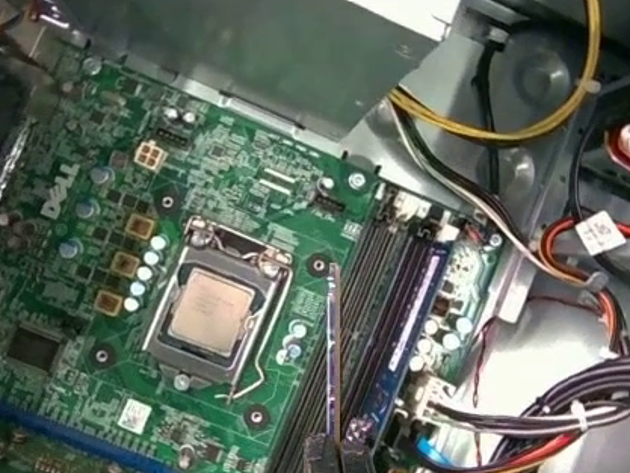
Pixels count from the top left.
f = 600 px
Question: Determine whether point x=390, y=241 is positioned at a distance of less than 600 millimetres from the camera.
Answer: yes

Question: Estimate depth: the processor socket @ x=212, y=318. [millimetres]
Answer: 269 millimetres.

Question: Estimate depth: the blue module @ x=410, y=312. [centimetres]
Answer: The depth is 27.2 centimetres.

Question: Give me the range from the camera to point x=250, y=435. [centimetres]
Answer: Approximately 27.7 centimetres.

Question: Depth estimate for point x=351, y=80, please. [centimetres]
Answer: Roughly 19.5 centimetres from the viewpoint.

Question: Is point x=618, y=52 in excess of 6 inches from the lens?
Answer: yes

